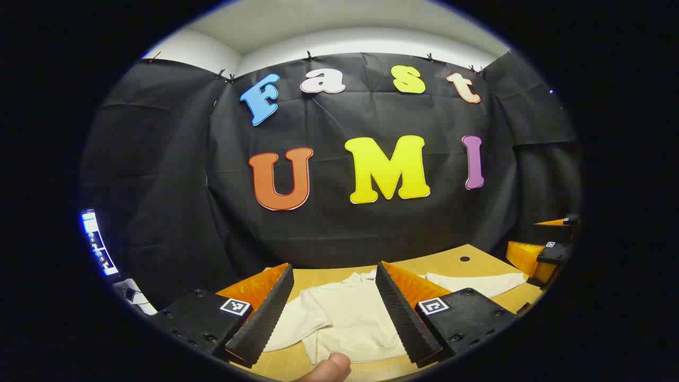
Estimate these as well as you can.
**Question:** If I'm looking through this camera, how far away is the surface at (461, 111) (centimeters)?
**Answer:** 59.3cm

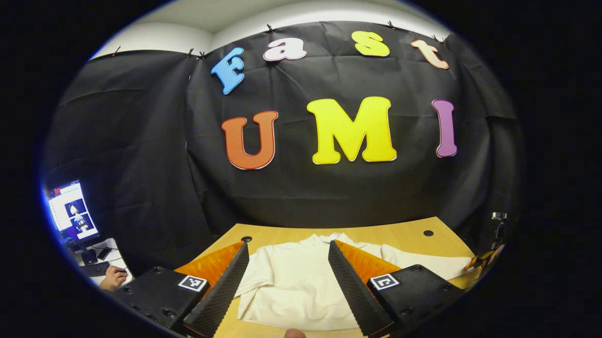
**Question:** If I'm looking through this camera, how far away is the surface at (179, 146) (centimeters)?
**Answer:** 72.4cm

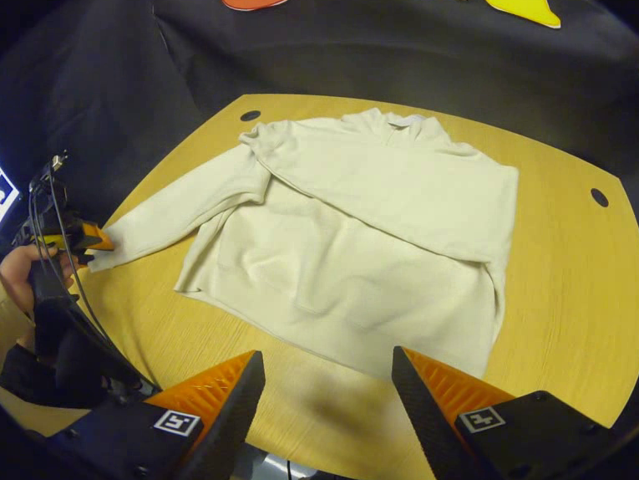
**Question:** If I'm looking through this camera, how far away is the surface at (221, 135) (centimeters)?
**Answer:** 58.6cm

